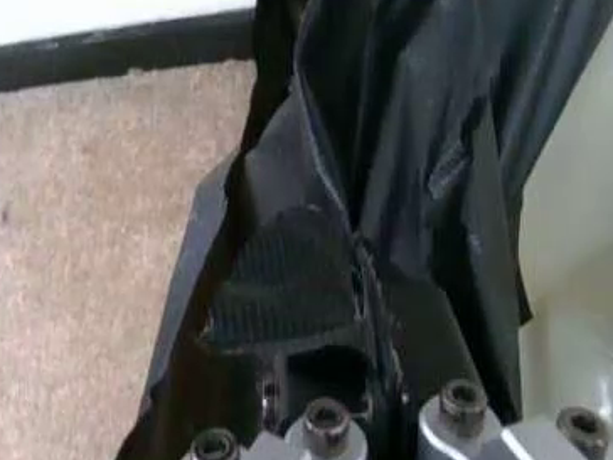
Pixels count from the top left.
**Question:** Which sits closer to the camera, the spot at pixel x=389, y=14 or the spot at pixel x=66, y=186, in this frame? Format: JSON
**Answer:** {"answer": "spot at pixel x=389, y=14"}

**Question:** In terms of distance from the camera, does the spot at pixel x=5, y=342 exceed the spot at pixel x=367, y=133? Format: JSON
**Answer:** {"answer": true}

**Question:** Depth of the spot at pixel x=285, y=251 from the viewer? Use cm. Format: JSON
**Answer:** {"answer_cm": 12.9}

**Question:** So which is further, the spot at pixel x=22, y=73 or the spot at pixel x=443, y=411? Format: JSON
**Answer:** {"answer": "spot at pixel x=22, y=73"}

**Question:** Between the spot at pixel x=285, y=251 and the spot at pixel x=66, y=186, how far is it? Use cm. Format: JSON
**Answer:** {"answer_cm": 56.3}

